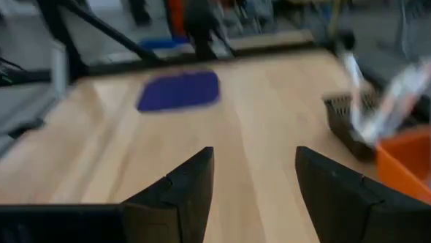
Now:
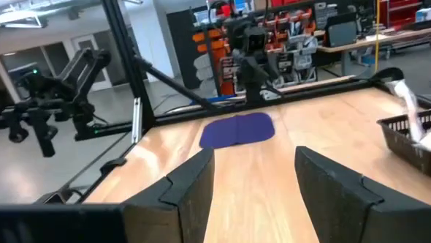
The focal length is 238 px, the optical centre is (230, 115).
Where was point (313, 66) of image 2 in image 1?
[273, 14]
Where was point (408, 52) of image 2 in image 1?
[364, 5]
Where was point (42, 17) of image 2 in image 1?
out of view
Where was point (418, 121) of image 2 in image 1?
[359, 104]
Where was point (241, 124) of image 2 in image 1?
[186, 83]
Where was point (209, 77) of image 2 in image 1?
[160, 15]
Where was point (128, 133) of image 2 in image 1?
[52, 84]
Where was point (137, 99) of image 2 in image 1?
[61, 46]
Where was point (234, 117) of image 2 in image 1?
[179, 76]
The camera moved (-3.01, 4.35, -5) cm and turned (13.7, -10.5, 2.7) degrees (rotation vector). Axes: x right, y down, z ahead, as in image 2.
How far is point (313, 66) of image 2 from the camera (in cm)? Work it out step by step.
Same point in image 1: (273, 14)
Lens distortion: small
Corrected for the turn = (273, 14) rotated by (-13.7, 10.5, -2.7) degrees = (312, 70)
Shift in y = 70 − 66 = 4 px, too small to triangulate
Depth by eye ≈ 230.4 cm
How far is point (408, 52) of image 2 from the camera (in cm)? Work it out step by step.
Same point in image 1: (364, 5)
Lens distortion: small
Corrected for the turn = (364, 5) rotated by (-13.7, 10.5, -2.7) degrees = (409, 52)
Shift in x = 409 − 408 = 1 px, too small to triangulate
Depth by eye ≈ 455.4 cm
